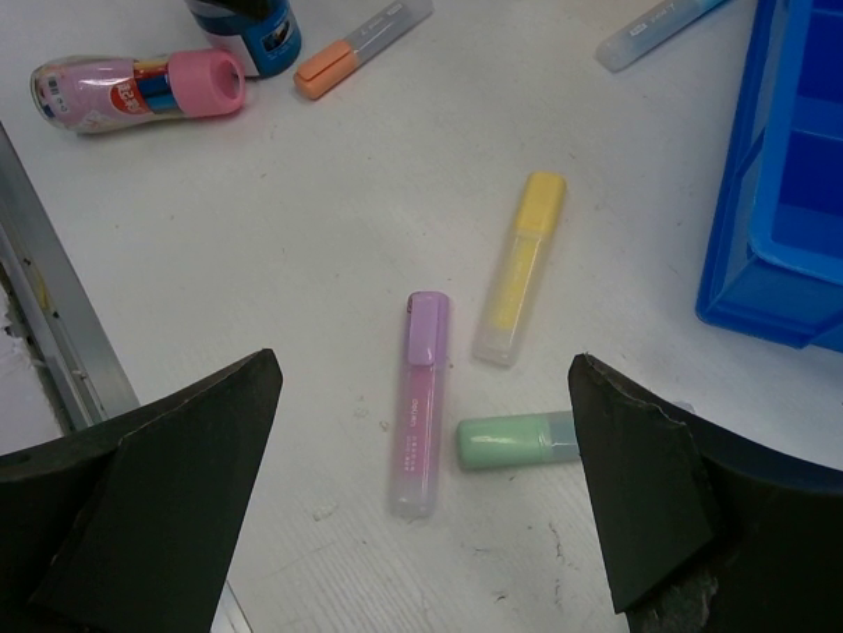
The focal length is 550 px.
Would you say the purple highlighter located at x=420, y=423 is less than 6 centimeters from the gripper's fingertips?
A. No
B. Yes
A
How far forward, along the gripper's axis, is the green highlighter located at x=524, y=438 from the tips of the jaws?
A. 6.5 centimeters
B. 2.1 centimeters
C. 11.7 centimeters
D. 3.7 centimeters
D
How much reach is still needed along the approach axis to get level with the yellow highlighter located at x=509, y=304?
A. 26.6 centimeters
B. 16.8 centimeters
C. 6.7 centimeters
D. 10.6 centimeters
D
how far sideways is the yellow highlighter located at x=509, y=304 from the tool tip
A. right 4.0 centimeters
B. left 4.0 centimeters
A
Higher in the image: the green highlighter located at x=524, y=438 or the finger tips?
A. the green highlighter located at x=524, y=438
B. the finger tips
B
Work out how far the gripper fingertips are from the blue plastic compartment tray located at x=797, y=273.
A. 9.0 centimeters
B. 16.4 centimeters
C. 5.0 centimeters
B
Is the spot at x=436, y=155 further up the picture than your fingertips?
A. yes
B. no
A
